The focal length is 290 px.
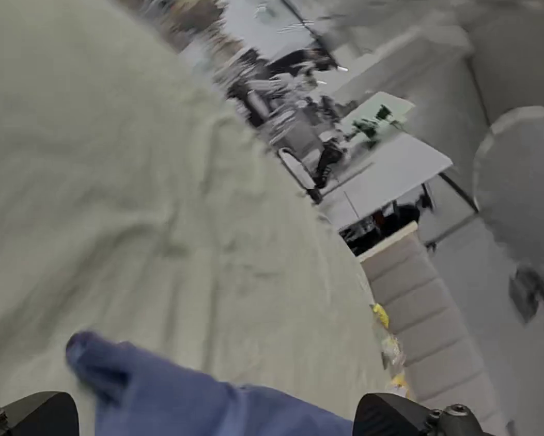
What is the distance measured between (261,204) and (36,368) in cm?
47.3

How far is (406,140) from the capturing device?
3.643 metres

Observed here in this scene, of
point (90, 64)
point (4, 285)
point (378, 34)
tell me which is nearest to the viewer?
point (4, 285)

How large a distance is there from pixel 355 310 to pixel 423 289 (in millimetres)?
623

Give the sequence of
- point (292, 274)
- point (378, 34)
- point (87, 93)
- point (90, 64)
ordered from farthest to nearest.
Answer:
1. point (378, 34)
2. point (292, 274)
3. point (90, 64)
4. point (87, 93)

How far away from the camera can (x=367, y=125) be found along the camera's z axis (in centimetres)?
290.2

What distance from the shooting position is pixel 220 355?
21.9 centimetres

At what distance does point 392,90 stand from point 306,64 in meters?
3.080

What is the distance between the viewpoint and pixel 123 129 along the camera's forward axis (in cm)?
28.9

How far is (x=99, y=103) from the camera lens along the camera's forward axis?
278 mm

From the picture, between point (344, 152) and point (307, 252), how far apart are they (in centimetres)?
267.5

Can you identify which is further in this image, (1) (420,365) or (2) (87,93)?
(1) (420,365)

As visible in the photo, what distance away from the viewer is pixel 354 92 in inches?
226.75

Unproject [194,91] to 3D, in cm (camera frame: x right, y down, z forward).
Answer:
(-17.3, -30.6, 65.1)

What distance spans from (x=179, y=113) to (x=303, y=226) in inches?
16.61

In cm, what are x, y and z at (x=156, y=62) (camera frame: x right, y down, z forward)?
(-23.7, -35.1, 56.3)

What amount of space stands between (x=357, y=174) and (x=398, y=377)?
10.632ft

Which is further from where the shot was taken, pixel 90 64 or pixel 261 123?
pixel 261 123

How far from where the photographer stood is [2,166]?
0.135m

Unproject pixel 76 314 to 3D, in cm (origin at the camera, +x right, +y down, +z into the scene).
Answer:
(-10.8, 5.2, 13.3)

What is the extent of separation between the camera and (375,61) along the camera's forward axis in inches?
217.17

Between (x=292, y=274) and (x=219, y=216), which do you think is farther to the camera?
(x=292, y=274)

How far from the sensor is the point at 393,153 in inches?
142.90
